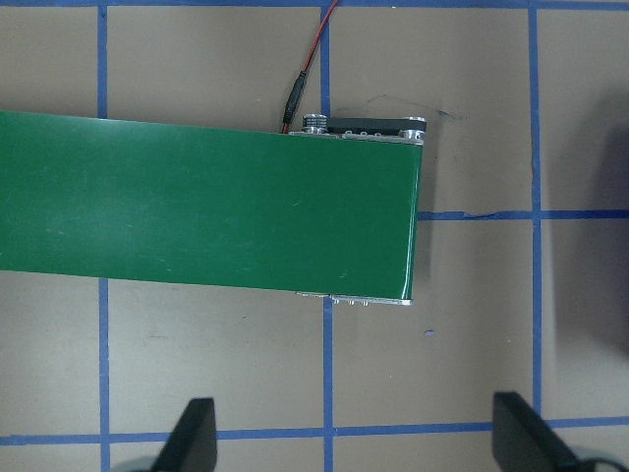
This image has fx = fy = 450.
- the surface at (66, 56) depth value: 493 mm
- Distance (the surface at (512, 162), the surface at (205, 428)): 482 mm
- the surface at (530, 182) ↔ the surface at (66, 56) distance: 536 mm
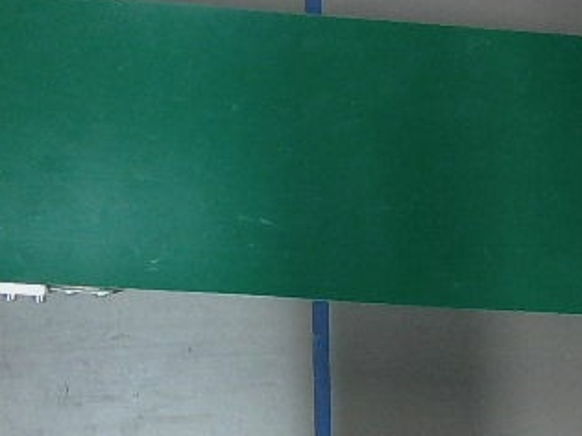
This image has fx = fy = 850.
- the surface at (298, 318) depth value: 522 mm
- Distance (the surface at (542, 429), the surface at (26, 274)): 318 mm
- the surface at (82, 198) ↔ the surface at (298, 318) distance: 152 mm
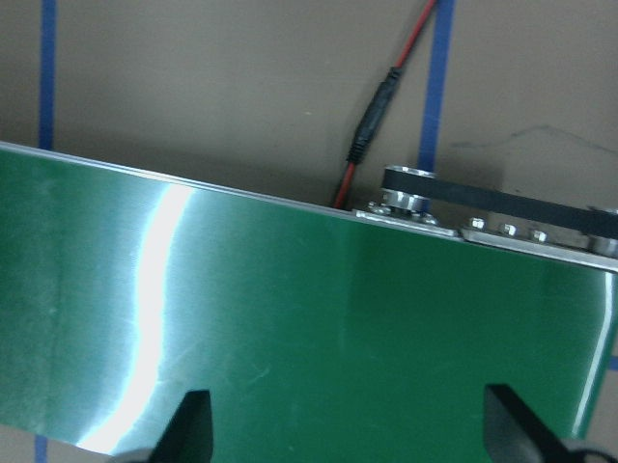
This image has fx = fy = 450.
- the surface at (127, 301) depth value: 227 mm
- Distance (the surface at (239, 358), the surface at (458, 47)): 218 mm
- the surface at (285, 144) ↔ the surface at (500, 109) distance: 133 mm
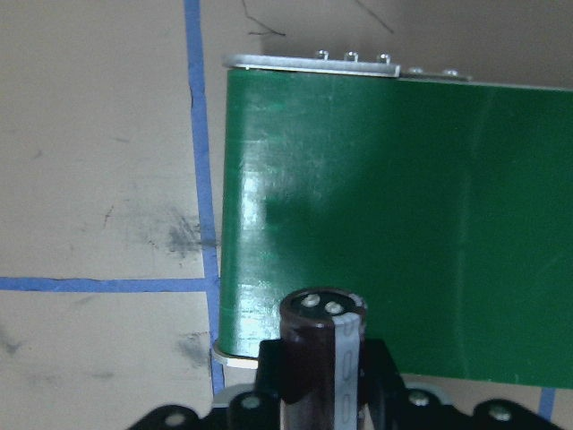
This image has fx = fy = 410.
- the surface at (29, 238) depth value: 298 mm
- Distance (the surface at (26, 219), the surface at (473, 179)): 293 mm
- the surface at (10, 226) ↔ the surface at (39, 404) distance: 149 mm
